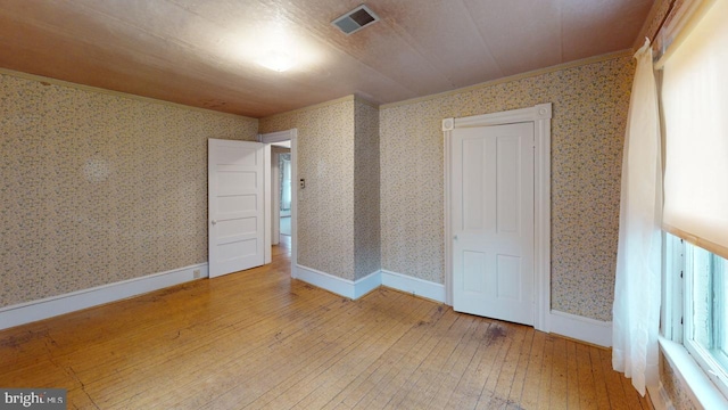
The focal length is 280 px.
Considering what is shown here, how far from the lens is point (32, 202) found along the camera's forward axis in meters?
2.85

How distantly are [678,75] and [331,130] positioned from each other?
3040mm

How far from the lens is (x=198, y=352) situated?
2373mm

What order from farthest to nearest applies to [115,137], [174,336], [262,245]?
[262,245] → [115,137] → [174,336]

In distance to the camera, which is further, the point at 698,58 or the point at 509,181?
the point at 509,181

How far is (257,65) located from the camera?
256 centimetres

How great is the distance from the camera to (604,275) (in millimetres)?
2404

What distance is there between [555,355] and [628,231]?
1207 millimetres

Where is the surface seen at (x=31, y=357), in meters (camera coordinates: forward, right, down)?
(2.28, -2.69, 1.23)

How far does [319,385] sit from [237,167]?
349 centimetres

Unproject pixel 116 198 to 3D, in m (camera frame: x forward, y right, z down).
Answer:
(3.38, -2.96, -0.07)

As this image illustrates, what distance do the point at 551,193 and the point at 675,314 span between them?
1.24 meters

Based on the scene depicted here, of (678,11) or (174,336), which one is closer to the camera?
(678,11)

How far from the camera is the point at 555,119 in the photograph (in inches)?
102

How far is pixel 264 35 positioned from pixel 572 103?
2635 mm

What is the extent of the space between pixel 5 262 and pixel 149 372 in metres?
2.08

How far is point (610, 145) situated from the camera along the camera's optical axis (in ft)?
7.68

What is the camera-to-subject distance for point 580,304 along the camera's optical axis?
2.52m

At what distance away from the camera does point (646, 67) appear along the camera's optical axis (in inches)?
65.7

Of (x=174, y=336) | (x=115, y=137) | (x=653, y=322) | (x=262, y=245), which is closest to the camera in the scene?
(x=653, y=322)

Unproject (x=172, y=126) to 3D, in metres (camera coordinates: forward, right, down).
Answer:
(3.80, -2.58, -1.05)

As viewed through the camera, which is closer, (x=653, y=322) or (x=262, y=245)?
(x=653, y=322)

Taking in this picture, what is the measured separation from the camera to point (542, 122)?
8.63 ft
